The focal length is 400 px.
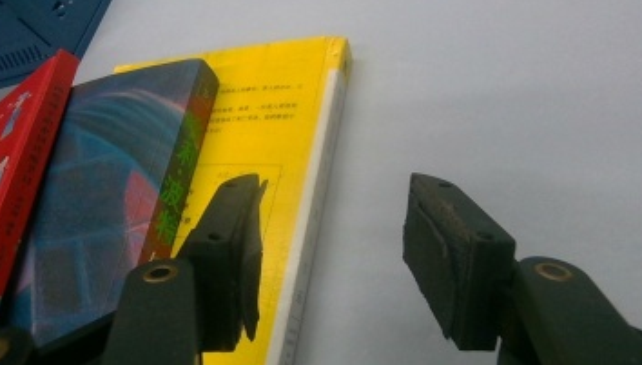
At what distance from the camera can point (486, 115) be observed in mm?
157

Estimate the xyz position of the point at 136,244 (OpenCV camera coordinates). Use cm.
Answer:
(-6.6, 2.2, 13.8)

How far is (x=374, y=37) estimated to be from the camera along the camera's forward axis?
19.7cm

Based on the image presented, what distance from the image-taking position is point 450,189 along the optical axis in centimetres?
9.1

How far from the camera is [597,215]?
0.13m

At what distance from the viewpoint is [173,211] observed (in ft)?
0.50

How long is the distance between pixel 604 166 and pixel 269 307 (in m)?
0.12

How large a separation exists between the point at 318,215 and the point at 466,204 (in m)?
0.08

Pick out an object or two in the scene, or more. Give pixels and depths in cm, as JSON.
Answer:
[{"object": "yellow book", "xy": [278, 142], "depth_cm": 16.2}]

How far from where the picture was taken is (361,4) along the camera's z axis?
212 millimetres

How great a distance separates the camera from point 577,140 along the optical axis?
0.463ft

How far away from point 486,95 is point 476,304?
4.38 inches

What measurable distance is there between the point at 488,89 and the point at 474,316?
11.4cm

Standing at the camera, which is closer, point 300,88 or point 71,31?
point 300,88

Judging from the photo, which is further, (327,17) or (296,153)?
(327,17)

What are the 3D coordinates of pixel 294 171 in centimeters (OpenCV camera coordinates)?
(-1.0, -0.4, 15.3)

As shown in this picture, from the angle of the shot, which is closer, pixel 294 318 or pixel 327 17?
pixel 294 318

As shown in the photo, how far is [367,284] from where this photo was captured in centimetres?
13.9
